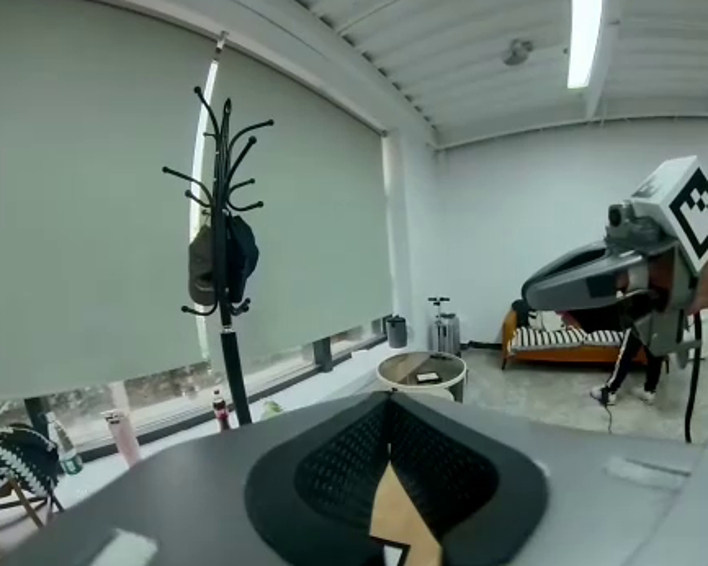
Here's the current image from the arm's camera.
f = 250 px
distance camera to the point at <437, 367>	155 centimetres
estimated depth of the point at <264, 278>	136 centimetres
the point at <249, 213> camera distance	129 centimetres
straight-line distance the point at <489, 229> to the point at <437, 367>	190 centimetres
